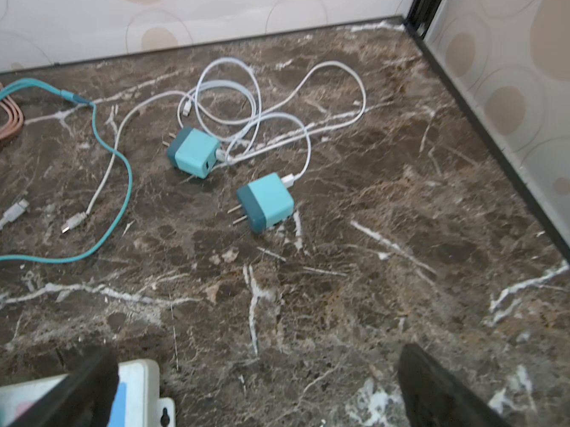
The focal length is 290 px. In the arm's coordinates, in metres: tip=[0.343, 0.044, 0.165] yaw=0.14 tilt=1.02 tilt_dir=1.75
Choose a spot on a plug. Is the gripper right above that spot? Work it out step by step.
Plug: pixel (192, 150)
Going straight down, the gripper lands at: (267, 375)
Gap right in the picture: about -0.075 m
Gap up in the picture: about 0.191 m
Picture right, in the arm's axes = (cos(yaw), sin(yaw)) = (cos(0.14), sin(0.14)) = (0.990, 0.140)
Picture up, in the arm's axes = (-sin(yaw), cos(yaw)) = (-0.140, 0.990)
Move = gap right * picture right + gap up * picture up = -0.075 * (0.990, 0.140) + 0.191 * (-0.140, 0.990) = (-0.101, 0.179) m
New position = tip + move = (0.343, 0.044) + (-0.101, 0.179) = (0.242, 0.223) m
Distance to move = sqrt((-0.101)^2 + 0.179^2) = 0.206 m
Lined up (within 0.02 m)? 0.206 >= 0.02, so no
